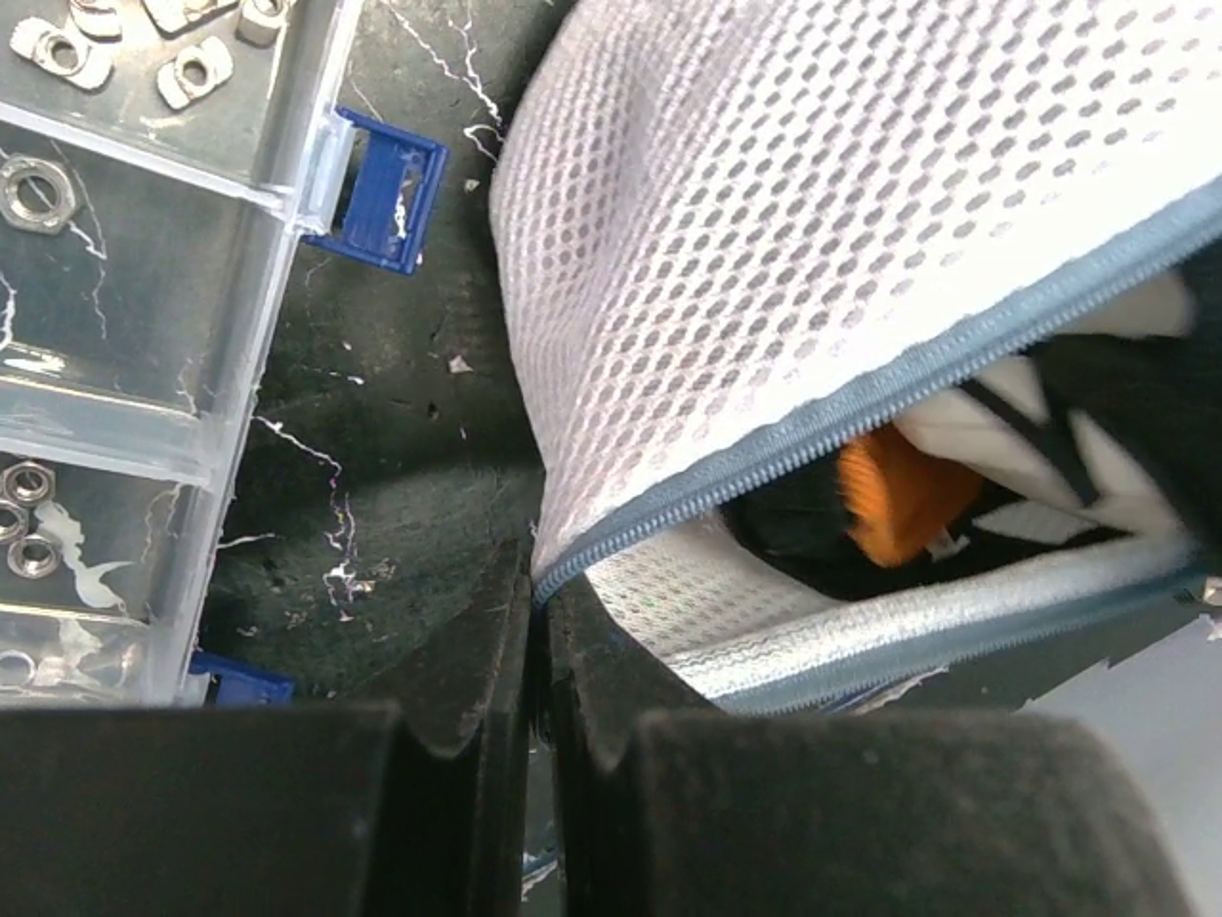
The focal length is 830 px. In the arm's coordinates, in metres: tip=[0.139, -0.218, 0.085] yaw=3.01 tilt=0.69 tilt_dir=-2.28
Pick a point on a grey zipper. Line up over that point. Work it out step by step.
Grey zipper: pixel (1209, 211)
Spot straight below the gripper: (426, 457)
Offset right in the picture ≈ 0.051 m
Offset up in the picture ≈ 0.062 m
Picture right, in the arm's axes = (cos(yaw), sin(yaw)) = (cos(3.01), sin(3.01)) = (-0.991, 0.131)
Picture up, in the arm's axes = (-sin(yaw), cos(yaw)) = (-0.131, -0.991)
Move = offset right × picture right + offset up × picture up = 0.051 × (-0.991, 0.131) + 0.062 × (-0.131, -0.991) = (-0.059, -0.055) m
Target = tip + move = (0.139, -0.218) + (-0.059, -0.055) = (0.080, -0.273) m
Distance to move = √((-0.059)² + (-0.055)²) = 0.081 m
Lined up to begin with (within 0.02 m)? 0.081 ≥ 0.02, so no
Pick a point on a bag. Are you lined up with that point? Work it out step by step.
Bag: pixel (831, 191)
Spot straight below the gripper: (426, 457)
Offset right in the picture ≈ 0.029 m
Offset up in the picture ≈ 0.064 m
Picture right, in the arm's axes = (cos(yaw), sin(yaw)) = (cos(3.01), sin(3.01)) = (-0.991, 0.131)
Picture up, in the arm's axes = (-sin(yaw), cos(yaw)) = (-0.131, -0.991)
Move = offset right × picture right + offset up × picture up = 0.029 × (-0.991, 0.131) + 0.064 × (-0.131, -0.991) = (-0.037, -0.060) m
Target = tip + move = (0.139, -0.218) + (-0.037, -0.060) = (0.102, -0.278) m
Distance to move = √((-0.037)² + (-0.060)²) = 0.070 m
Lined up (within 0.02 m)? 0.070 ≥ 0.02, so no
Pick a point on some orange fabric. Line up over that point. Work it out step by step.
Orange fabric: pixel (911, 488)
Spot straight below the gripper: (426, 457)
Offset right in the picture ≈ 0.075 m
Offset up in the picture ≈ 0.009 m (measured in the arm's xy plane; from this camera angle, the point appears below the landing spot)
Picture right, in the arm's axes = (cos(yaw), sin(yaw)) = (cos(3.01), sin(3.01)) = (-0.991, 0.131)
Picture up, in the arm's axes = (-sin(yaw), cos(yaw)) = (-0.131, -0.991)
Move = offset right × picture right + offset up × picture up = 0.075 × (-0.991, 0.131) + 0.009 × (-0.131, -0.991) = (-0.076, 0.001) m
Target = tip + move = (0.139, -0.218) + (-0.076, 0.001) = (0.063, -0.217) m
Distance to move = √((-0.076)² + 0.001²) = 0.076 m
Lined up to begin with (within 0.02 m)? 0.076 ≥ 0.02, so no
